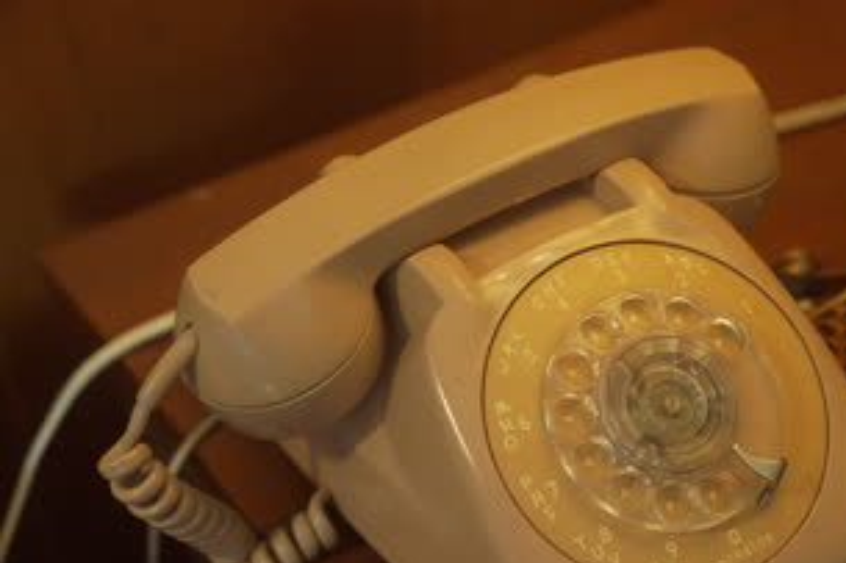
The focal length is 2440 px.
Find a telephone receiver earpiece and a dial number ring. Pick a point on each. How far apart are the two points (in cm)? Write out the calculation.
Telephone receiver earpiece: pixel (428, 195), depth ≈ 73.9 cm
Dial number ring: pixel (570, 411), depth ≈ 73.9 cm
Gap in the image plane ≈ 7.8 cm
Depth gap = 73.9 - 73.9 = 0.0 cm
Distance = √(gap in the image plane² + depth gap²) = √(7.8² + 0.0²) = 7.8 cm
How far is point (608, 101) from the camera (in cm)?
77.2
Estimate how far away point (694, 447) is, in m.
0.742
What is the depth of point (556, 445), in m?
0.732
